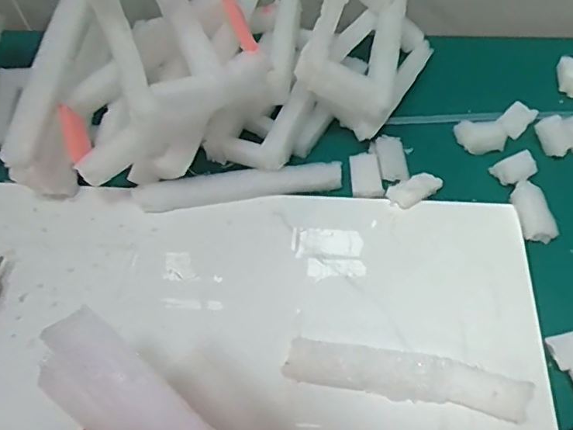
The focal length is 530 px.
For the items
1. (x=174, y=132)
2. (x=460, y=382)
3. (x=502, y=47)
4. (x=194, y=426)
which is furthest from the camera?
(x=502, y=47)

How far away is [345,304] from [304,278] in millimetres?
47

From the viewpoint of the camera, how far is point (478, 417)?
1.355ft

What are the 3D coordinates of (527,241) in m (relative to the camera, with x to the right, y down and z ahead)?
(0.230, 0.025, 0.500)

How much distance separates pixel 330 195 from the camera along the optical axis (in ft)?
1.785

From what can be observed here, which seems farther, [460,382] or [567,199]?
[567,199]

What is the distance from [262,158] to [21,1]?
0.398 metres

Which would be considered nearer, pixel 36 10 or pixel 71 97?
pixel 71 97

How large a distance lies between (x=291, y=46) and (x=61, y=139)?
0.257 m

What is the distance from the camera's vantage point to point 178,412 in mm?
309

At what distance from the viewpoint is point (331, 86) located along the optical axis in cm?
52.1

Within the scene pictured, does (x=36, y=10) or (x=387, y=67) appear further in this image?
(x=36, y=10)

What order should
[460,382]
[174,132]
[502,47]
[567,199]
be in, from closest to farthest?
[460,382]
[174,132]
[567,199]
[502,47]

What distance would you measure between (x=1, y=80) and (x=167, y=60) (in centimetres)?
18.2

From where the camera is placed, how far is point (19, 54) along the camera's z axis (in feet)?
1.773

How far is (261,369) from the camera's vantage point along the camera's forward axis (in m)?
0.445

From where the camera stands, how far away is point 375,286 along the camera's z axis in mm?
491

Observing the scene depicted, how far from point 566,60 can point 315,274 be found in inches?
15.66

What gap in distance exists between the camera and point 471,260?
49.4cm

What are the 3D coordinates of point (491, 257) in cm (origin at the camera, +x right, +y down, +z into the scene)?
(19.3, 4.0, 49.4)

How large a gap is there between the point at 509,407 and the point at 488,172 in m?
0.255

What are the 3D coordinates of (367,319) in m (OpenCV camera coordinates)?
(0.072, 0.093, 0.472)

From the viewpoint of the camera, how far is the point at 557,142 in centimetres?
56.3
